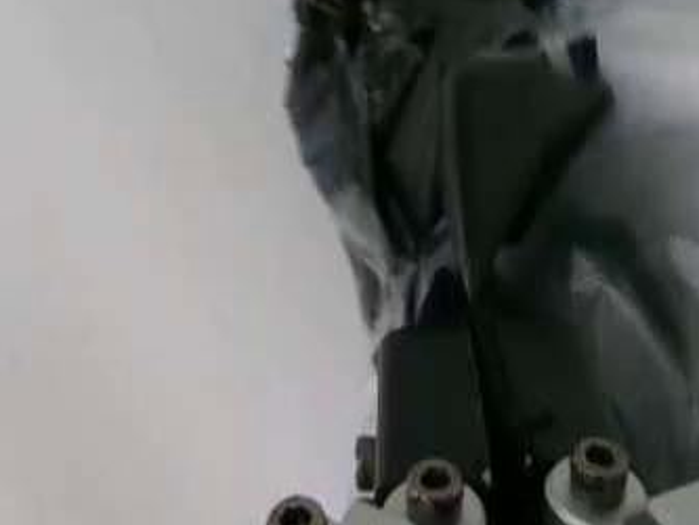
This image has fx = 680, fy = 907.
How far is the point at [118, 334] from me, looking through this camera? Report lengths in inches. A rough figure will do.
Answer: 11
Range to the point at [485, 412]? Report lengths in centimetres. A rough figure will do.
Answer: 11
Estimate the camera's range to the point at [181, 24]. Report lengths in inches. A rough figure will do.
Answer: 8
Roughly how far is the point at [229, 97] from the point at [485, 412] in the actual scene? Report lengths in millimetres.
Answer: 133
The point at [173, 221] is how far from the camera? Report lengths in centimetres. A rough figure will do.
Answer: 24
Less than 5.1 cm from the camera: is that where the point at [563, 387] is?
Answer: No.
